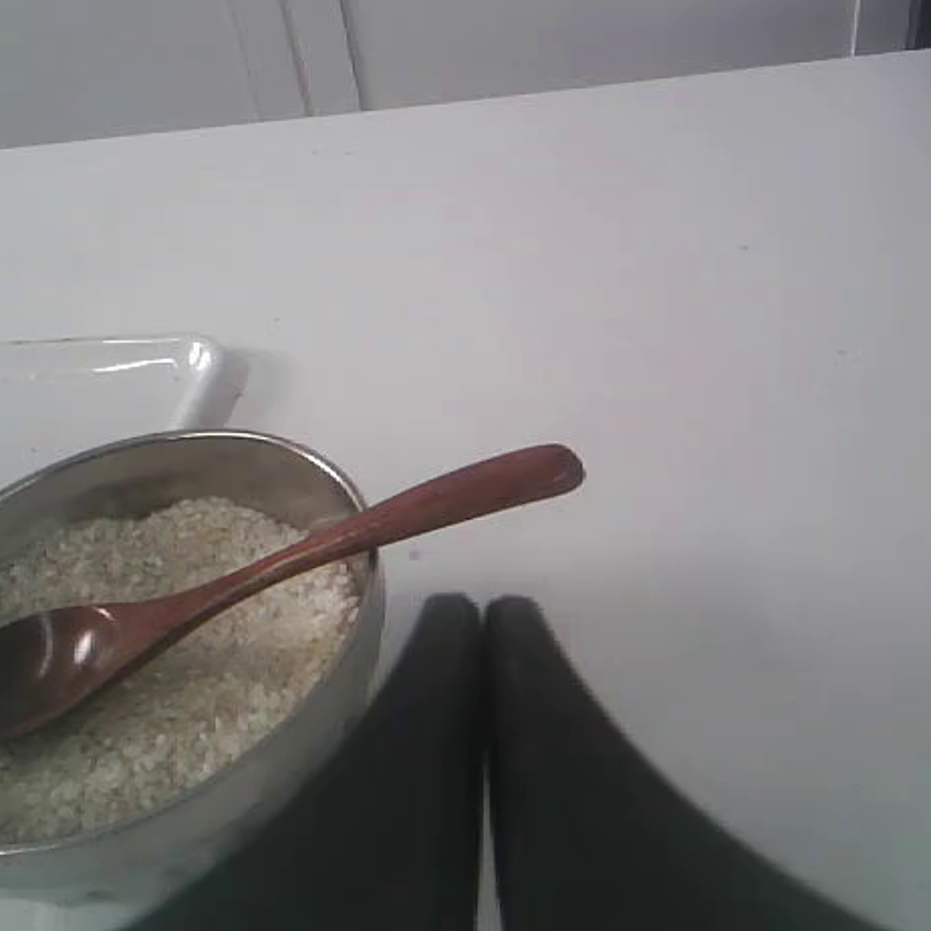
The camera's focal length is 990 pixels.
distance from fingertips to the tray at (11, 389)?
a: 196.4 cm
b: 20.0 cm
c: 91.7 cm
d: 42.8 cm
d
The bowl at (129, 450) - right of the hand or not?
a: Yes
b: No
b
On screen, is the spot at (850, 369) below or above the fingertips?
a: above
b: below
a
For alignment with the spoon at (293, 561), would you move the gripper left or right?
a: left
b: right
a
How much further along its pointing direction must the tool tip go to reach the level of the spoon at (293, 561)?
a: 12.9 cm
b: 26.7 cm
a
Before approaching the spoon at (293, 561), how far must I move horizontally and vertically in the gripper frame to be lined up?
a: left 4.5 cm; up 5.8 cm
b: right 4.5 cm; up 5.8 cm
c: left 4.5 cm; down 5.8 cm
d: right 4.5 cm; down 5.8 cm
c
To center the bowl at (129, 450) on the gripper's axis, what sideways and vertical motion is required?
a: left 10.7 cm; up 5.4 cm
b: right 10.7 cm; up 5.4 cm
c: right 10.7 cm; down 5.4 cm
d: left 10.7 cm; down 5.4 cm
d
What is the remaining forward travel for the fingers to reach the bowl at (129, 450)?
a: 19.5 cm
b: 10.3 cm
a
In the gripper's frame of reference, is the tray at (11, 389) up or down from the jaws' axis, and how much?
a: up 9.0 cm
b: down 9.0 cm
b
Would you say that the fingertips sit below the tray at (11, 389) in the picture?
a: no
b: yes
b
